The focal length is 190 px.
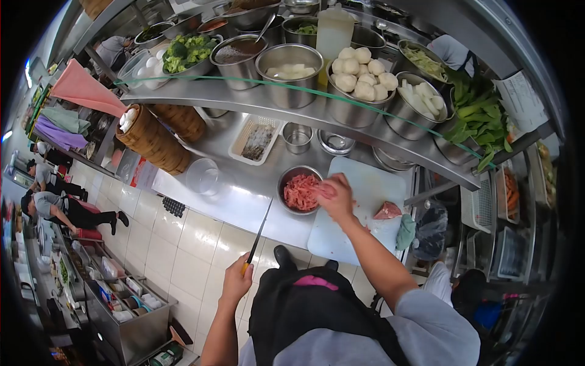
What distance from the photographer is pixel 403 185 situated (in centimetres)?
67.6

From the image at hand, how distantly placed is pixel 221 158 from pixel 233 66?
0.53 meters

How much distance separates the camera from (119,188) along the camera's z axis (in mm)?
1712

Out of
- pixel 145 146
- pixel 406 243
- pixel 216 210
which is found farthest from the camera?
pixel 216 210

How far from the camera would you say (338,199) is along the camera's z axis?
0.49 metres

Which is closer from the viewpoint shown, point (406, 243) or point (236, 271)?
point (236, 271)

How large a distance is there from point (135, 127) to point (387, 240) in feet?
3.22

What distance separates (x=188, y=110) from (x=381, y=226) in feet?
3.01

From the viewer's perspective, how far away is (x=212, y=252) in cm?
147.5

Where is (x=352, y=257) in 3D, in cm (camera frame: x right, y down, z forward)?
(24.0, 25.2, 61.3)

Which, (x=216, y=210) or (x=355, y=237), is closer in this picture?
(x=355, y=237)

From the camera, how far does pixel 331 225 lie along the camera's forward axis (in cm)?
64.0

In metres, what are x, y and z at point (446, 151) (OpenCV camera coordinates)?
(0.358, -0.082, 0.298)

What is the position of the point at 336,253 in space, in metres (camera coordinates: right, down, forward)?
(0.179, 0.235, 0.623)

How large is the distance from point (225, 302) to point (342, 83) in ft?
1.83

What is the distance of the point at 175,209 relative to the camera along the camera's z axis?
5.056ft

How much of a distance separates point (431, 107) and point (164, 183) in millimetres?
1006

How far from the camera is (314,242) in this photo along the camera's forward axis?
64.7cm

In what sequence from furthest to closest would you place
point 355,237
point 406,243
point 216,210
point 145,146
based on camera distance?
point 216,210
point 406,243
point 145,146
point 355,237

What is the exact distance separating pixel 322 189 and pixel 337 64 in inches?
12.80

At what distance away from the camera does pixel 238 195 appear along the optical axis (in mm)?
738

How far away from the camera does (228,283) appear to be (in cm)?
46.7
